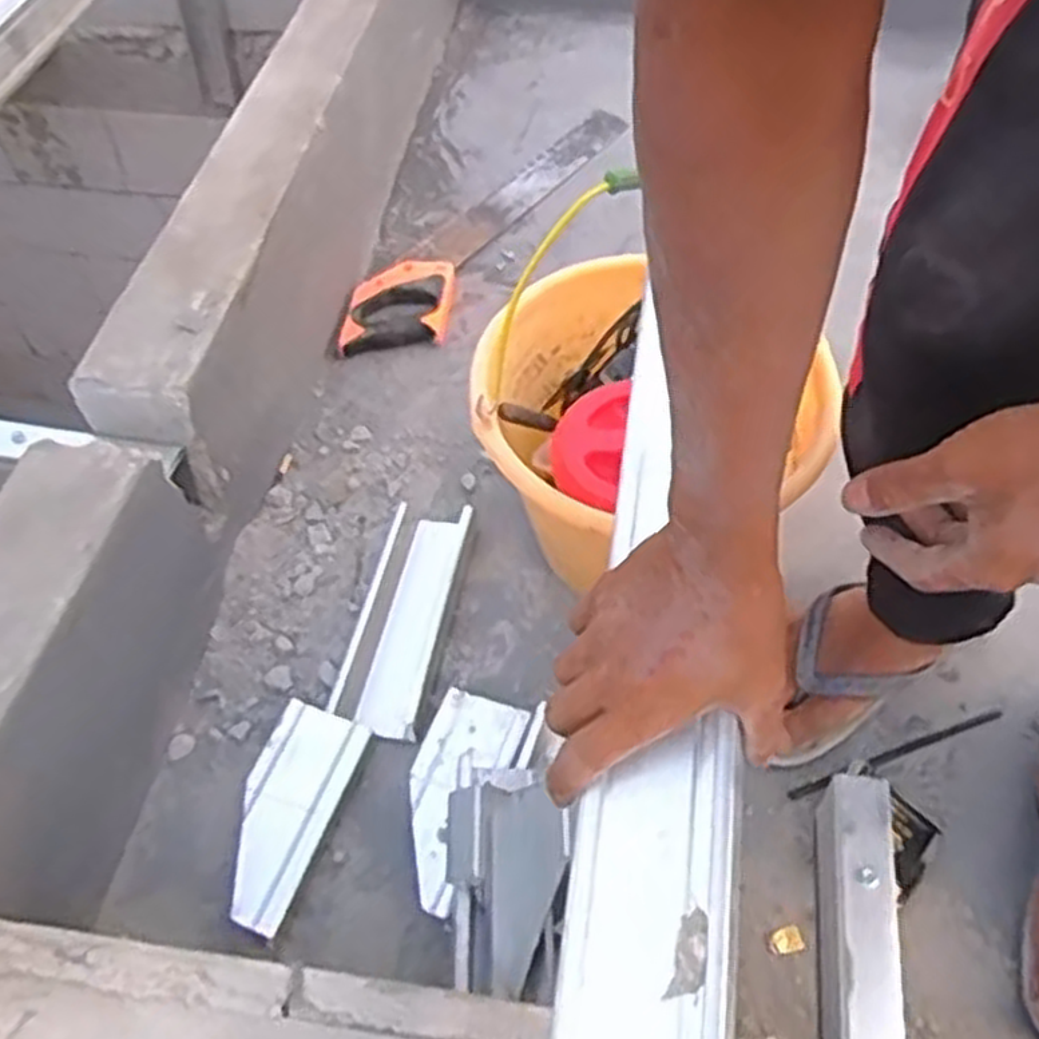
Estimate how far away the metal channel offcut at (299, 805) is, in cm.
74.7
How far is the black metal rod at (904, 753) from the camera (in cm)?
77.8
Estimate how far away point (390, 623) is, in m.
0.849
